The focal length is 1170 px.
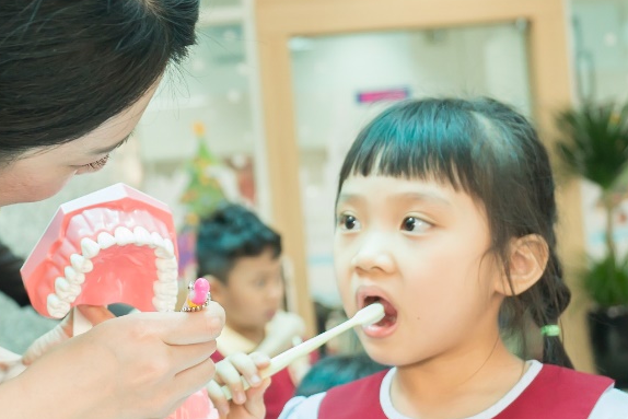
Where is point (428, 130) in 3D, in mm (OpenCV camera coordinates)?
(135, -94, 1457)

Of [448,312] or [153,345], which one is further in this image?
[448,312]

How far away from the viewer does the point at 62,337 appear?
128cm

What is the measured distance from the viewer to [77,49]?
0.94 meters

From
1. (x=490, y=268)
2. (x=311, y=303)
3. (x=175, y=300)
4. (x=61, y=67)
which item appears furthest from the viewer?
(x=311, y=303)

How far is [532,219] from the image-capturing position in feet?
4.93

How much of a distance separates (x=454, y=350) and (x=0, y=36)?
0.78 m

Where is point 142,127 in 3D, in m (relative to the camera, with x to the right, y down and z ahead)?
(-0.92, -0.44, 6.27)

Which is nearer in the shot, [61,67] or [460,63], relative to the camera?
[61,67]

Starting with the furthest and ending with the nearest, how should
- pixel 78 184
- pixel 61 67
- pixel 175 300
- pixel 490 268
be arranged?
pixel 78 184 > pixel 490 268 > pixel 175 300 > pixel 61 67

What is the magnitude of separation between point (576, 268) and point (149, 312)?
564 cm

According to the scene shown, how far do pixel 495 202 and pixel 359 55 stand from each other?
5175 millimetres

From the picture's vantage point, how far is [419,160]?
1.44 metres

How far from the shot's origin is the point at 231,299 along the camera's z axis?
3.42 m

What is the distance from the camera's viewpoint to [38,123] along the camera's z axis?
0.95 metres

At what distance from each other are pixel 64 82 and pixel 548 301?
2.87 feet

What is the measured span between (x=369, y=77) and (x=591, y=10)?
131cm

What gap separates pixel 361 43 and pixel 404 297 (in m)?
5.27

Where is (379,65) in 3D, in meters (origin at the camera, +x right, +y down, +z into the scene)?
(0.34, -0.79, 6.58)

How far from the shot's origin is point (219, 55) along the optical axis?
6.47 meters

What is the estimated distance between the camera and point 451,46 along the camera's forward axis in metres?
6.68

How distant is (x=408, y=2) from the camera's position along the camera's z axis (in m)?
6.53
